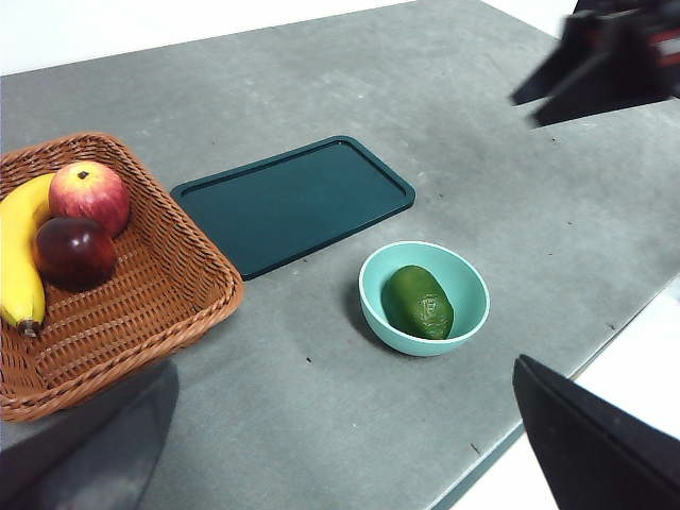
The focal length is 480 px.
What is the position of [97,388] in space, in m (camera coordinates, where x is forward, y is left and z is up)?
(0.340, 0.176, -0.093)

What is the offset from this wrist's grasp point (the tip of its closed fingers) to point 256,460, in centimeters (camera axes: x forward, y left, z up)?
(24.8, 7.1, -12.8)

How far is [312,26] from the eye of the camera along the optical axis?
920 millimetres

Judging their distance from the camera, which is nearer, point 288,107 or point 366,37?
point 288,107

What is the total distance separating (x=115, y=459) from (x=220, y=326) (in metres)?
0.36

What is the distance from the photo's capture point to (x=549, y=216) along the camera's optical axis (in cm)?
62.3

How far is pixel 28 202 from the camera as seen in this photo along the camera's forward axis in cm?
44.8

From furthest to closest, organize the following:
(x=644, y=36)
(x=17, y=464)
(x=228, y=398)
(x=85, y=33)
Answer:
(x=85, y=33) > (x=228, y=398) > (x=644, y=36) > (x=17, y=464)

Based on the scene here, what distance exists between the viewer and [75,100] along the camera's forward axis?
0.66 meters

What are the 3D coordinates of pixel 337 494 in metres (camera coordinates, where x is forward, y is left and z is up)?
(0.362, 0.008, -0.179)

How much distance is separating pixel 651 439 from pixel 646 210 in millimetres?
682

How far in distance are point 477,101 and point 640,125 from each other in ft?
0.92

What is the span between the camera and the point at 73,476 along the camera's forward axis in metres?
0.08

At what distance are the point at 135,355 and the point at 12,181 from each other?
26.0 cm

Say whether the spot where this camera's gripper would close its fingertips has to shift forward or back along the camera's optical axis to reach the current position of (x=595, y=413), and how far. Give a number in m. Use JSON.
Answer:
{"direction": "back", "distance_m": 0.033}

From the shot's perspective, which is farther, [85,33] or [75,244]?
[85,33]

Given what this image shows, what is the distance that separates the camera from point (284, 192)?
58.4 cm

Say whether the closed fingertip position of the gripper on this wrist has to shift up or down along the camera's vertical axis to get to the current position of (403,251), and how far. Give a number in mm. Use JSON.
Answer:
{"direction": "up", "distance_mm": 34}

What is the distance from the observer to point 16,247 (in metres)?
0.41

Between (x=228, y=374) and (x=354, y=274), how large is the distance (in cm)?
16.8

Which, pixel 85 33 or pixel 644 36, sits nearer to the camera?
pixel 644 36

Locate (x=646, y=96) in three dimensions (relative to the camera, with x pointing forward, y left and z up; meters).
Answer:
(0.290, -0.179, 0.096)

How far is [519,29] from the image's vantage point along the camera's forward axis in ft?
3.43

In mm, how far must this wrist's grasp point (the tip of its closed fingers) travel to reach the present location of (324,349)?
330

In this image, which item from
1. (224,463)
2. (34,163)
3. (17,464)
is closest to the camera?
(17,464)

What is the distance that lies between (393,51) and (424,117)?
0.22 meters

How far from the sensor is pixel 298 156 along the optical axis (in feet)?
2.08
